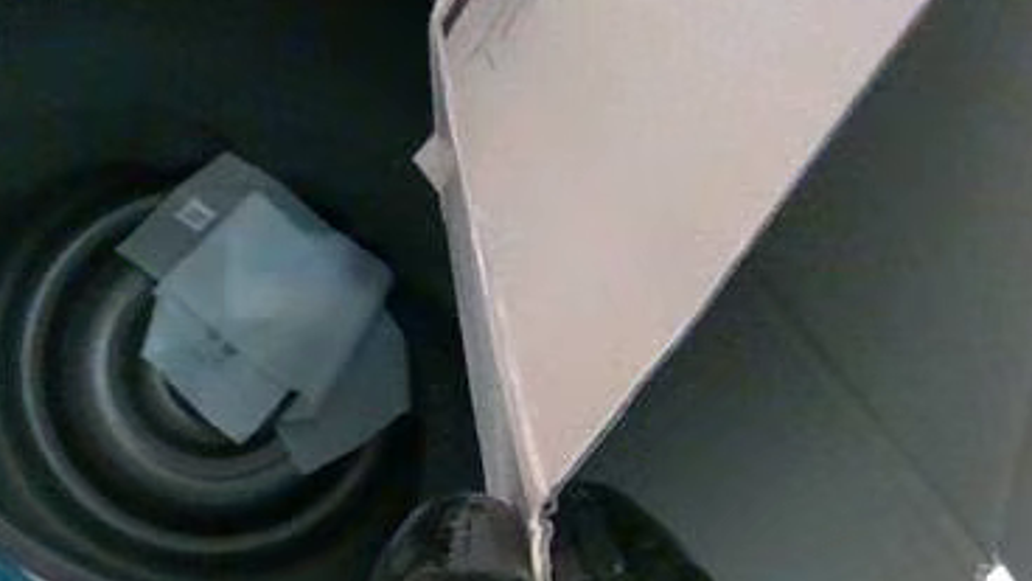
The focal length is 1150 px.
The width across the grey crumpled packet works out to 17.3 centimeters.
Seen from the camera, the grey crumpled packet lies at a depth of 63.8 centimeters.
